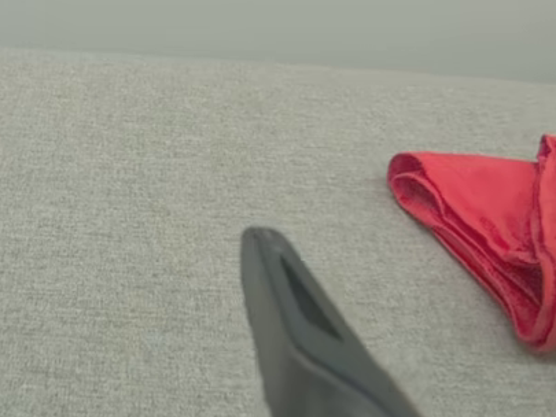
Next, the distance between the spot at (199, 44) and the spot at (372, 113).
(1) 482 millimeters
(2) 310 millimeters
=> (2)
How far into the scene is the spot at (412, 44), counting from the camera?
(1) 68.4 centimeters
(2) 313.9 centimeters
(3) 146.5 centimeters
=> (1)
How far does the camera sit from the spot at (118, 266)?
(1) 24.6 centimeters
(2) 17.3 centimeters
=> (1)
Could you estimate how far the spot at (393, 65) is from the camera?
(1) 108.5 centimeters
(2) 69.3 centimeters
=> (2)
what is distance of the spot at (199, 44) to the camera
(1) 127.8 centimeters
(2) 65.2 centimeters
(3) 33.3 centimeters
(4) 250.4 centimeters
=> (2)
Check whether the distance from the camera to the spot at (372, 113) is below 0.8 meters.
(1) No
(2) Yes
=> (2)
